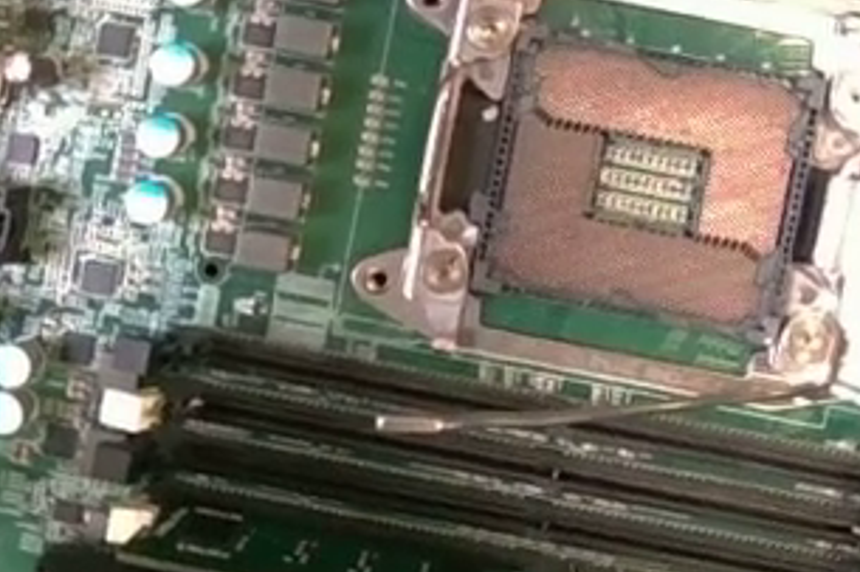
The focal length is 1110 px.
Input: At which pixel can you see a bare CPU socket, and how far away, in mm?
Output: <638, 187>, 214 millimeters
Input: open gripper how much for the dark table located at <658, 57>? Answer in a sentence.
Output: I can't answer that: there isn't a dark table in the photo.
